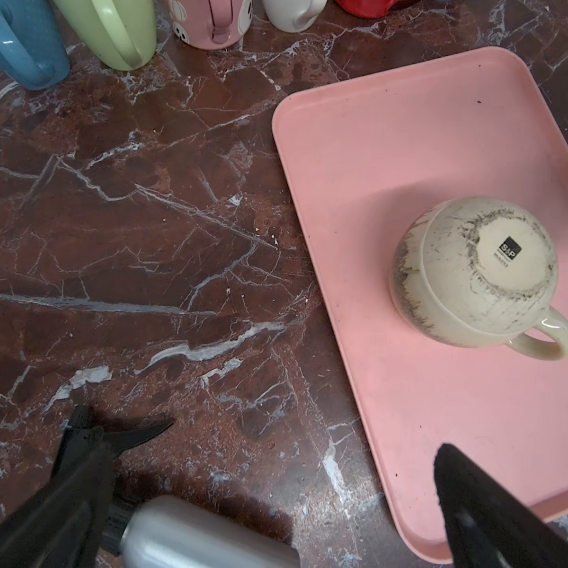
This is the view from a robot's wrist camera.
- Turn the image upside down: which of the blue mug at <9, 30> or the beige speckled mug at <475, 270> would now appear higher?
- The beige speckled mug.
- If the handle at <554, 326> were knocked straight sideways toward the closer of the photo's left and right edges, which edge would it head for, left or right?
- Right.
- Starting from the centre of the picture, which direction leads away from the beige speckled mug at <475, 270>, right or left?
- Left.
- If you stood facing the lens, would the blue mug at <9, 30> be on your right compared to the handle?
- Yes.
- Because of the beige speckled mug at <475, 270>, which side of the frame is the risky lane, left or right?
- Right.
